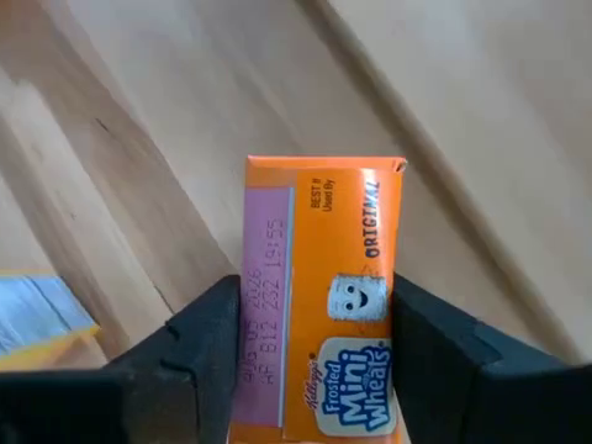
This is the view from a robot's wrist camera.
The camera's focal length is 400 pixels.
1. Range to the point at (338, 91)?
25.0cm.
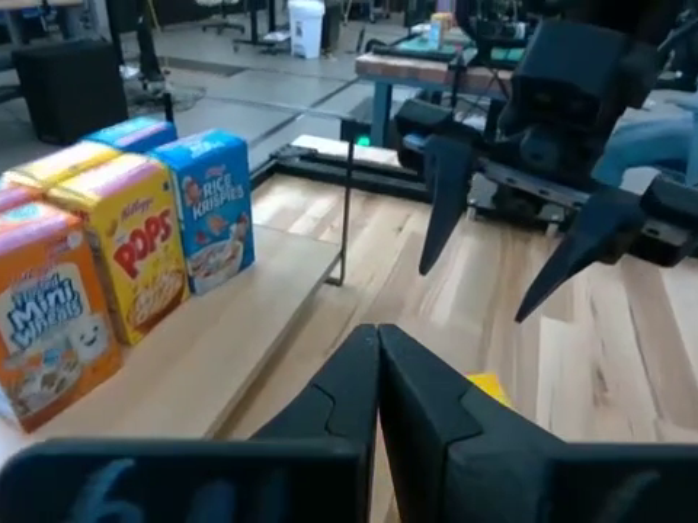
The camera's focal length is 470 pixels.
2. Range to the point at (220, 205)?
38.6cm.
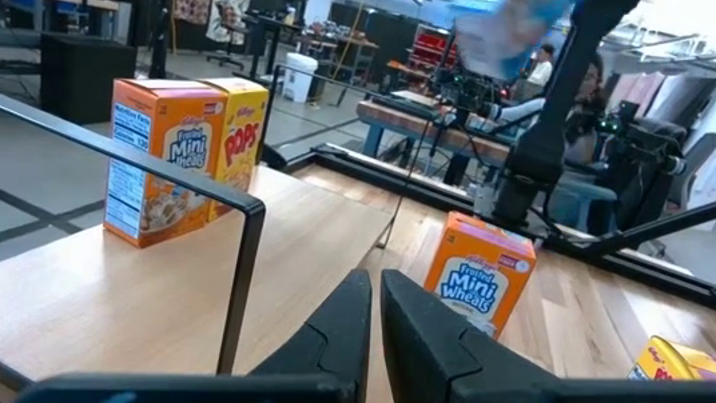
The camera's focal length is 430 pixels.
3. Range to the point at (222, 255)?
35.4cm.
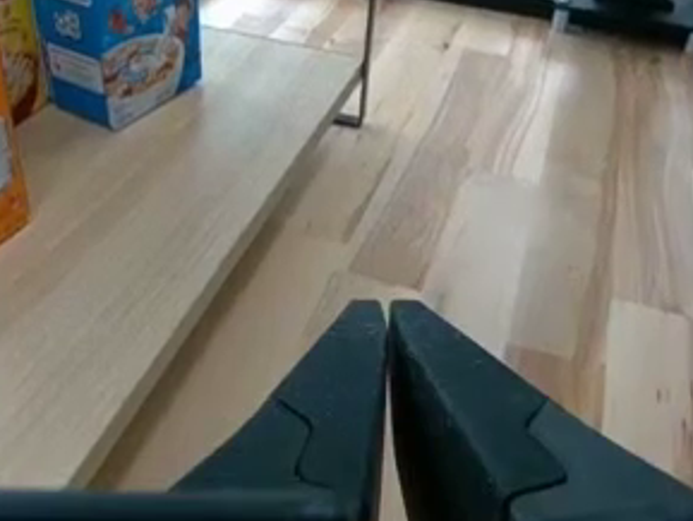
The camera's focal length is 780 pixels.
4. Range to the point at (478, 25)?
64.8cm.
